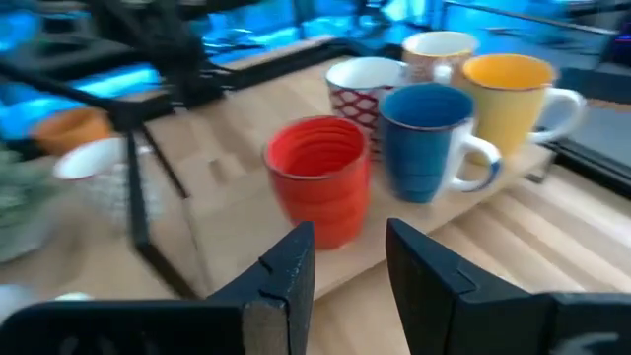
Along the tool axis, the red mug seen at (320, 177) sits beyond the tool tip by 122 millimeters.
From the hand's current position, the red mug seen at (320, 177) is to the left.
